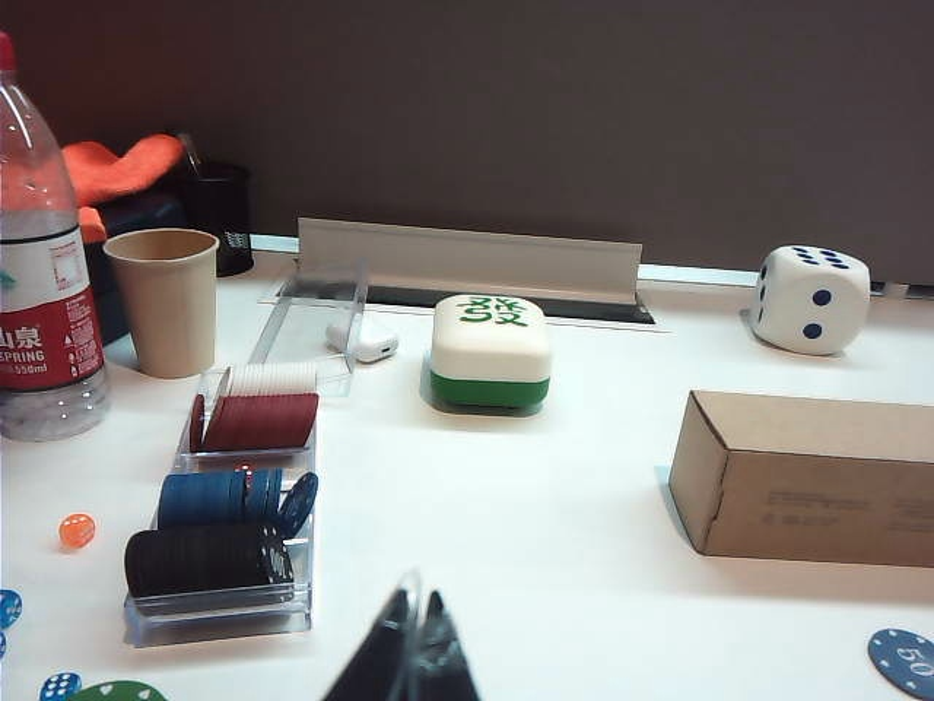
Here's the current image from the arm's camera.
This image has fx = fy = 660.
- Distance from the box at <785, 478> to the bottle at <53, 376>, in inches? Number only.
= 16.1
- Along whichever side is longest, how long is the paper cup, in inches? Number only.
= 4.3
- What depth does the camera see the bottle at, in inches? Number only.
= 15.2
